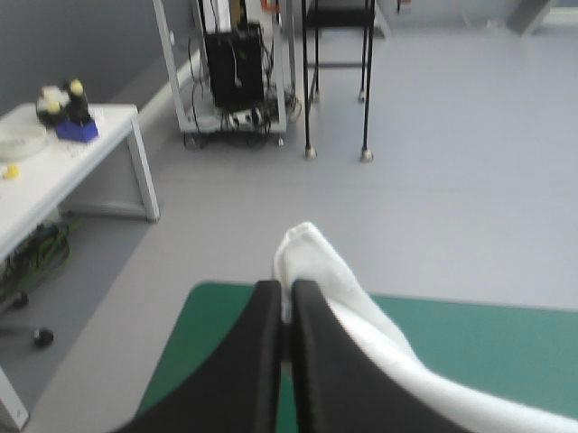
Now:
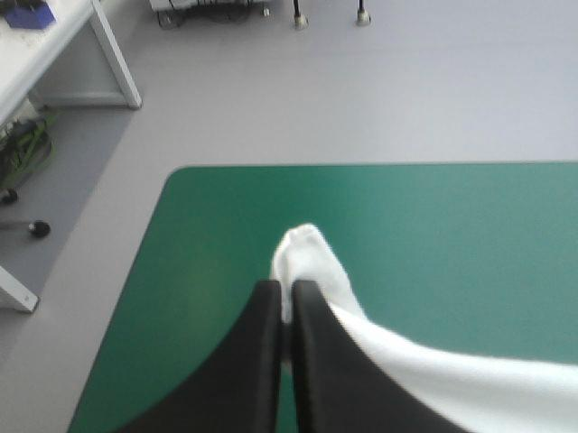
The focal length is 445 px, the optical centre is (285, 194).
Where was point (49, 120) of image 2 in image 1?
[71, 226]
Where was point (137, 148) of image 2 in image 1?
[150, 258]
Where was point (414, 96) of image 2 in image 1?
[412, 227]
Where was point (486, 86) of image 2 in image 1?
[478, 223]
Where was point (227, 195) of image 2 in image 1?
[241, 310]
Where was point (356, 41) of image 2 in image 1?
[359, 174]
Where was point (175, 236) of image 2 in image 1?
[193, 344]
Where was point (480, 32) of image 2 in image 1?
[472, 174]
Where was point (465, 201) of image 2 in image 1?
[447, 331]
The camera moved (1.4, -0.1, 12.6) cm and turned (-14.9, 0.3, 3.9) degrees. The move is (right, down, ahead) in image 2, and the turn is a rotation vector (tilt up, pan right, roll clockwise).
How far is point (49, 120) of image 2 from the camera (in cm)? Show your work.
In image 1: (71, 226)
Lens distortion: small
Corrected for the turn = (71, 226) rotated by (14.9, -0.3, -3.9) degrees = (64, 124)
Shift in x = 64 − 49 = 15 px
Pixels from centre = 64 − 285 = -221 px
Depth = (focal length × move right − pixels from centre × move ahead) / shift = (445 × 1.4 − (-221) × 12.6) / 15 = (623 − (-2784.6)) / 15 = 3407.6 / 15 = 227.2 cm
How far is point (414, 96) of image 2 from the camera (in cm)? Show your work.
In image 1: (412, 227)
Lens distortion: small
Corrected for the turn = (412, 227) rotated by (14.9, -0.3, -3.9) degrees = (410, 101)
Shift in y = 101 − 96 = 5 px, too small to triangulate
Depth ≈ 213.0 cm
